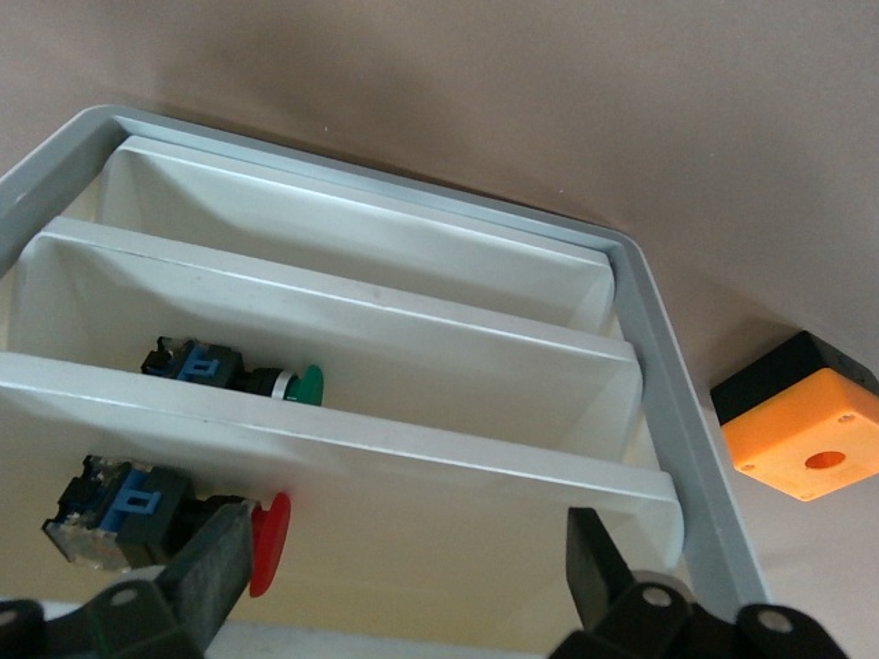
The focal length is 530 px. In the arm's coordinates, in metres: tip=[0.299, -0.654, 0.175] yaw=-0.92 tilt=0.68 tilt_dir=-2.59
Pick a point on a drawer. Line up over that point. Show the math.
Drawer: pixel (412, 467)
Going straight down, the gripper lands at: (418, 465)
Error right in the picture ~ -0.002 m
Error up in the picture ~ -0.001 m
Picture right, in the arm's axes = (cos(yaw), sin(yaw)) = (cos(-0.92), sin(-0.92)) = (0.606, -0.796)
Picture up, in the arm's axes = (-sin(yaw), cos(yaw)) = (0.796, 0.606)
Move = error right * picture right + error up * picture up = -0.002 * (0.606, -0.796) + (-0.001) * (0.796, 0.606) = (-0.002, 0.001) m
New position = tip + move = (0.299, -0.654) + (-0.002, 0.001) = (0.297, -0.653) m
Distance to move = sqrt((-0.002)**2 + 0.001**2) = 0.002 m
Lined up to begin with (within 0.02 m)? 0.002 < 0.02, so yes
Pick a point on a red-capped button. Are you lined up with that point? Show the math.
Red-capped button: pixel (151, 516)
Going straight down, the gripper lands at: (418, 465)
Error right in the picture ~ -0.097 m
Error up in the picture ~ -0.020 m
Picture right, in the arm's axes = (cos(yaw), sin(yaw)) = (cos(-0.92), sin(-0.92)) = (0.606, -0.796)
Picture up, in the arm's axes = (-sin(yaw), cos(yaw)) = (0.796, 0.606)
Move = error right * picture right + error up * picture up = -0.097 * (0.606, -0.796) + (-0.020) * (0.796, 0.606) = (-0.075, 0.065) m
New position = tip + move = (0.299, -0.654) + (-0.075, 0.065) = (0.224, -0.589) m
Distance to move = sqrt((-0.075)**2 + 0.065**2) = 0.099 m
Lined up (within 0.02 m)? 0.099 >= 0.02, so no
